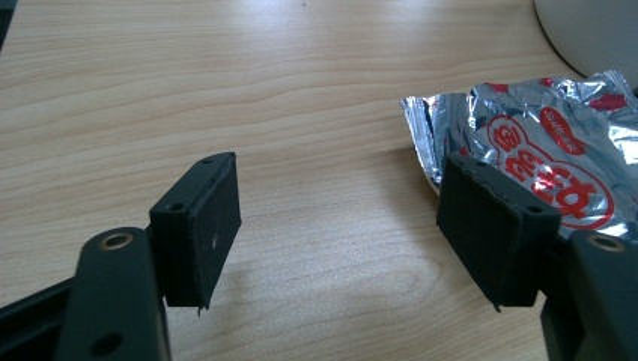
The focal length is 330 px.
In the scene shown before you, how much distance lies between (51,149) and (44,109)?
0.090 feet

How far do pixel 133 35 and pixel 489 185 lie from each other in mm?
214

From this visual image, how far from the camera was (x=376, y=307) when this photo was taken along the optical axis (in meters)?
0.127

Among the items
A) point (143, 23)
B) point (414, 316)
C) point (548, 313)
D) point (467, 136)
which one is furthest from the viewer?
point (143, 23)

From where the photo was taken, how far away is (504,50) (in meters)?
0.248

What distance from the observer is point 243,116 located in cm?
17.3

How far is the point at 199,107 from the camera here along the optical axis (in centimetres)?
17.2

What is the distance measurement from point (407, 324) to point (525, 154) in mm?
113

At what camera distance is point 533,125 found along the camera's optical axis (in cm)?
18.1

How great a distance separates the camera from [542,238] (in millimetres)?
74

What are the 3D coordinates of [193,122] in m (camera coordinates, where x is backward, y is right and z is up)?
(-0.165, -0.064, 0.030)

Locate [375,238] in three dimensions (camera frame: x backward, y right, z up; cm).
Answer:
(-14.3, 2.5, -2.5)

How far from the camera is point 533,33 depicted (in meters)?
0.269

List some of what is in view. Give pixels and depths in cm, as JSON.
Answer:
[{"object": "foil packet", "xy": [542, 142], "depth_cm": 17.7}]

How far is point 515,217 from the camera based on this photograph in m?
0.074

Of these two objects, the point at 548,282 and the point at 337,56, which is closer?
the point at 548,282

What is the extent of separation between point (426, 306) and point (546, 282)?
2.45 inches

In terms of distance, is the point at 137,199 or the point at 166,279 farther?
the point at 137,199
